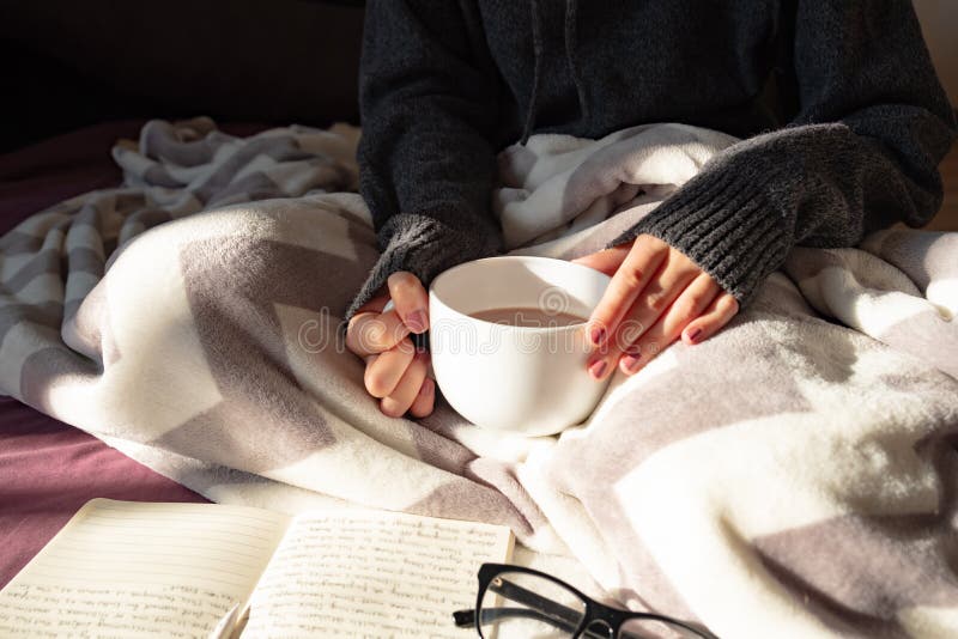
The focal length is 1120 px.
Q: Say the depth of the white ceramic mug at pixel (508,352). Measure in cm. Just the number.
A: 60.5
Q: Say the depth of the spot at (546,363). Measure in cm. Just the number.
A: 61.0
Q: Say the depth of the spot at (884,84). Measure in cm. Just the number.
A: 77.1
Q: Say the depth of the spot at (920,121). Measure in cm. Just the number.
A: 76.7
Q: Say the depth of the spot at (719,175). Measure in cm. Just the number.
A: 70.4
